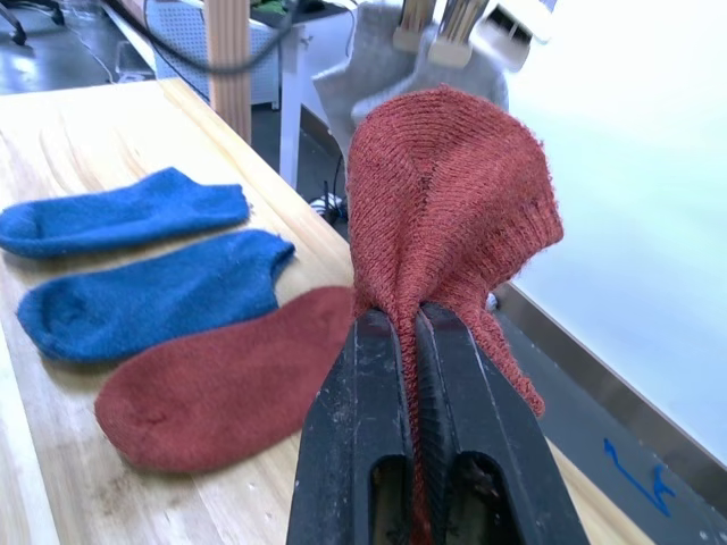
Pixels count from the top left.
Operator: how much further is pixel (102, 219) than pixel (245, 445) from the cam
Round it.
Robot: Looks like 12 cm.
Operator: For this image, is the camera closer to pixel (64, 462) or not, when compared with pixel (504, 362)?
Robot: no
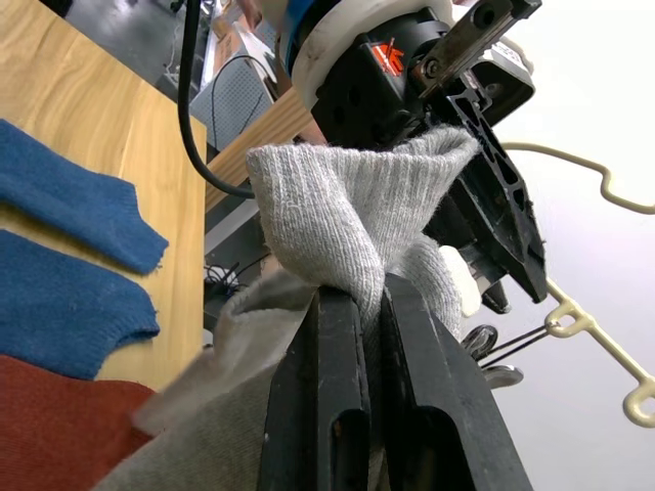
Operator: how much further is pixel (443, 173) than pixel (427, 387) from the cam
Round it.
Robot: Looks like 4 cm.
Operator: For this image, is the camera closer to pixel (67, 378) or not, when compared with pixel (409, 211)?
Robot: no
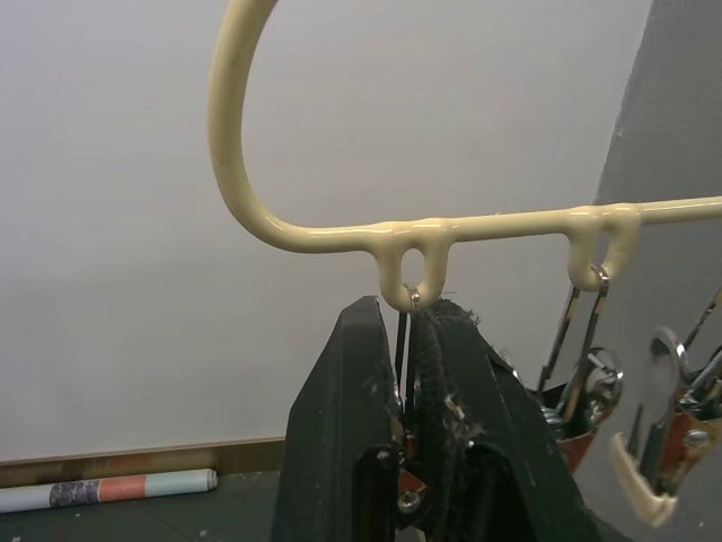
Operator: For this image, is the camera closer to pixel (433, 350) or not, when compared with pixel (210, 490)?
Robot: yes
